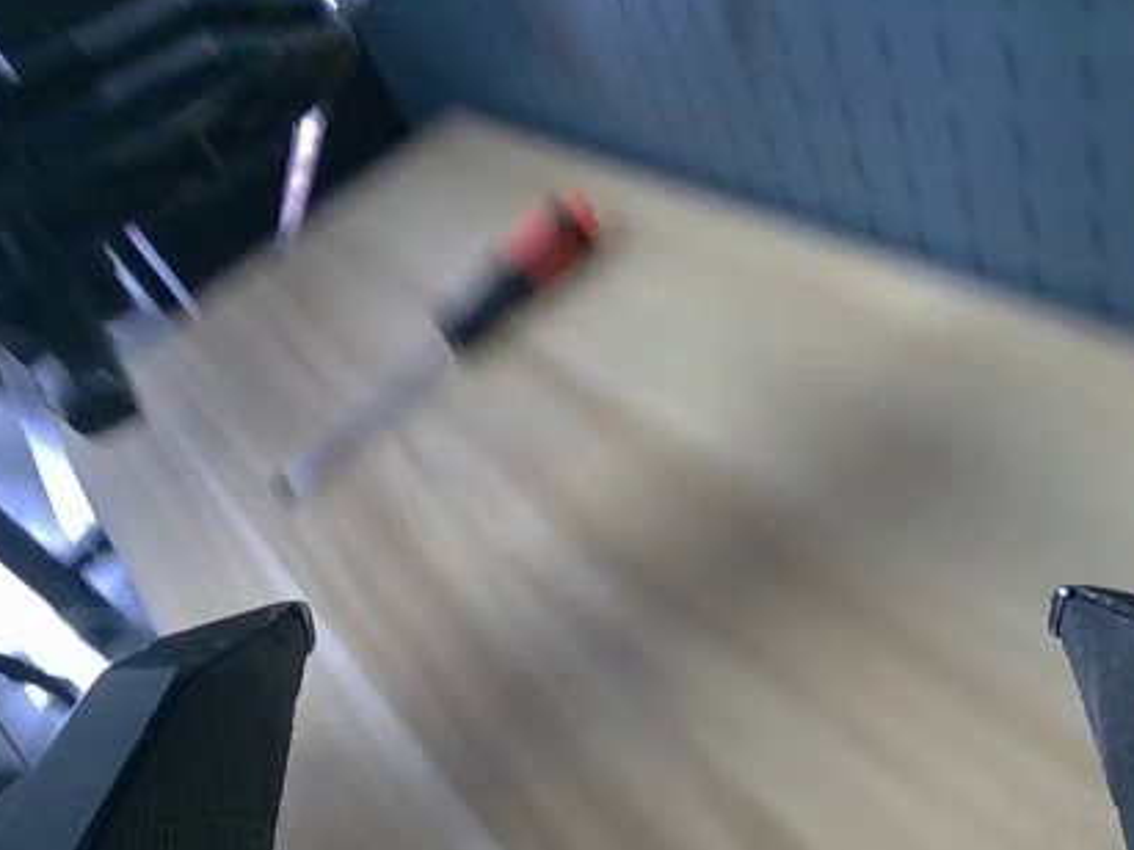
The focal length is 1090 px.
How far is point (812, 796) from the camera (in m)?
0.267
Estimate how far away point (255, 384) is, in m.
0.517
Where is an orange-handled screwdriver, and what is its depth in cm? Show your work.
Pixel: (558, 235)
Edges: (294, 500), (588, 205)
Span in pixels = √((588 − 294)² + (500 − 205)²) = 416 px
Real span ≈ 17.7 cm
Depth = focal length × real span / span in pixels = 1090 × 17.7 / 416 = 46.4 cm
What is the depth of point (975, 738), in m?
0.260
